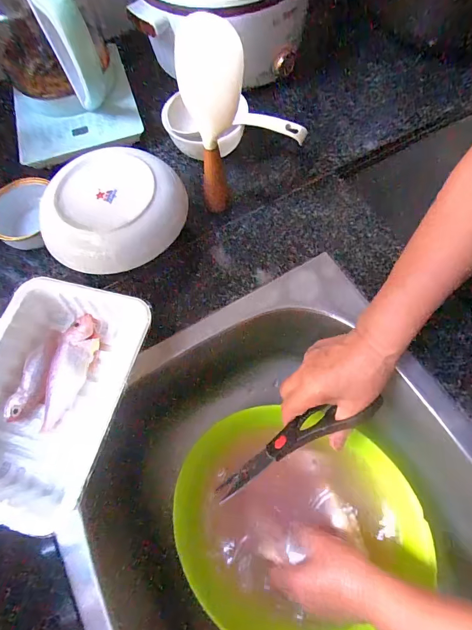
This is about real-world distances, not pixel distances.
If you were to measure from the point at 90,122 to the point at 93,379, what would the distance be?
0.391 m

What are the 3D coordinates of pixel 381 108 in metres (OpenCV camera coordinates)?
(0.235, -0.334, 0.565)

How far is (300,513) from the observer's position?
0.435m

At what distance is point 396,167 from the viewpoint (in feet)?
1.634

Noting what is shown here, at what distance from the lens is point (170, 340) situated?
0.414 meters

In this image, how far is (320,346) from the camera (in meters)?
0.379

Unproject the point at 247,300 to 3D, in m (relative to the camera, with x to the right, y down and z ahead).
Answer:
(0.015, -0.018, 0.427)

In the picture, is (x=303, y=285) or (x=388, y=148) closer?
(x=303, y=285)

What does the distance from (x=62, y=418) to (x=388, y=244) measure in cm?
43.9

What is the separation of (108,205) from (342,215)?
29.8 cm

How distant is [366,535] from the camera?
0.403 meters

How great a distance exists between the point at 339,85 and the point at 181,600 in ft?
2.500

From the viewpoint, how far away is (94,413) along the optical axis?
382mm

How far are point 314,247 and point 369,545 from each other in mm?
358

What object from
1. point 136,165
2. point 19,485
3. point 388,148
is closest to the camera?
point 19,485

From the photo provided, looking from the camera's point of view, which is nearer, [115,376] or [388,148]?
[115,376]

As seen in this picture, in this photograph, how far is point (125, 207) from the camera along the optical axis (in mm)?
391

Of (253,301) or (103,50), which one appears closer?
(253,301)

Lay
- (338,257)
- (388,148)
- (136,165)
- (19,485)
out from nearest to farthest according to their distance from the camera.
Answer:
(19,485) → (136,165) → (338,257) → (388,148)

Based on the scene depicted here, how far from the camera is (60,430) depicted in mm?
372

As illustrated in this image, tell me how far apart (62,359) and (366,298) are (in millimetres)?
357

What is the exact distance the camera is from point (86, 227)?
14.92 inches

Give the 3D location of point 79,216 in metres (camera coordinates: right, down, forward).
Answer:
(-0.172, -0.109, 0.384)
